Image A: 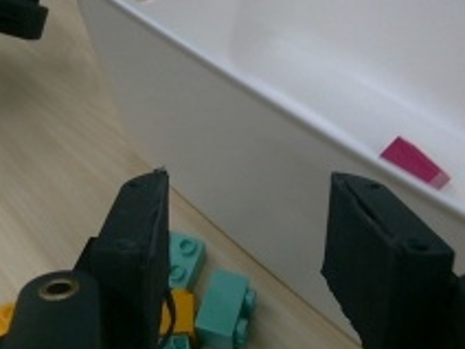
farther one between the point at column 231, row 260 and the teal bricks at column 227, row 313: The point at column 231, row 260
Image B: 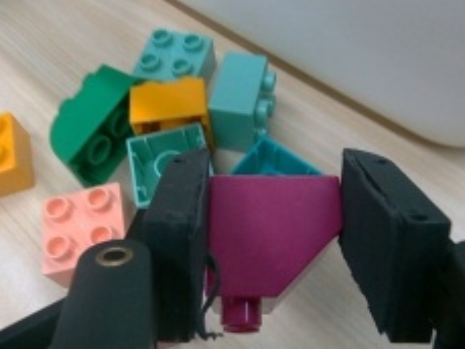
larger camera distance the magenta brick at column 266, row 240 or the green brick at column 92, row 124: The green brick
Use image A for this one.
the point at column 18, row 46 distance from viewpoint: 0.402 metres
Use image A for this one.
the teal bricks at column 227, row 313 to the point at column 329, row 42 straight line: 0.221 metres
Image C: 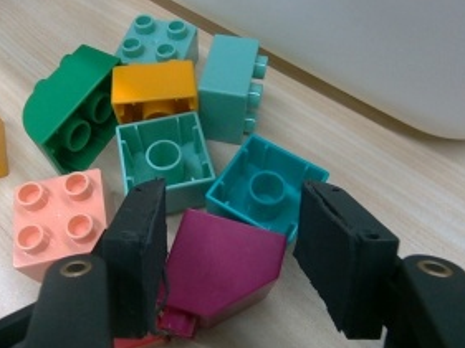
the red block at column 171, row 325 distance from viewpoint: 0.089 metres
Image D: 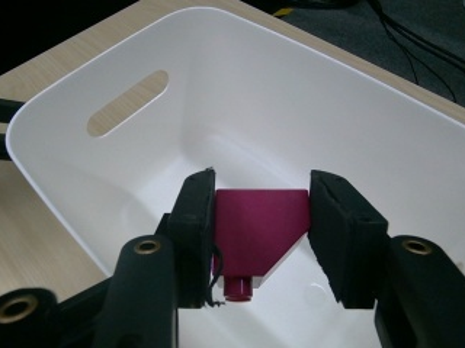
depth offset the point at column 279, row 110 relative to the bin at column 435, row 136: 0.087 metres
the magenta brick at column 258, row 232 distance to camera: 0.097 metres
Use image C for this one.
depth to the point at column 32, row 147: 0.153 metres
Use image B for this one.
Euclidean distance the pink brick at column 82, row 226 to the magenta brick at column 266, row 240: 0.097 metres
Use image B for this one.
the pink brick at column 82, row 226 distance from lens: 0.169 metres
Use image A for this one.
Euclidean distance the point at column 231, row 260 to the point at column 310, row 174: 0.128 metres
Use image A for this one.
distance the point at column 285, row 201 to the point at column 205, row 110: 0.048 metres
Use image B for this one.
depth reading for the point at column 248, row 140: 0.192 metres
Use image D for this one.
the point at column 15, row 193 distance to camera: 0.336 metres
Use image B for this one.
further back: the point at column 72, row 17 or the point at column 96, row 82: The point at column 72, row 17
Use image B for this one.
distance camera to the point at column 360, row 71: 0.181 metres
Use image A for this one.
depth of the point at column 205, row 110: 0.189 metres
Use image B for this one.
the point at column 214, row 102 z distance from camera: 0.178 metres
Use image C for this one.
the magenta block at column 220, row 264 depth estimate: 0.094 metres
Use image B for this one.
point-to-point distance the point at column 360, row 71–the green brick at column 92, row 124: 0.112 metres
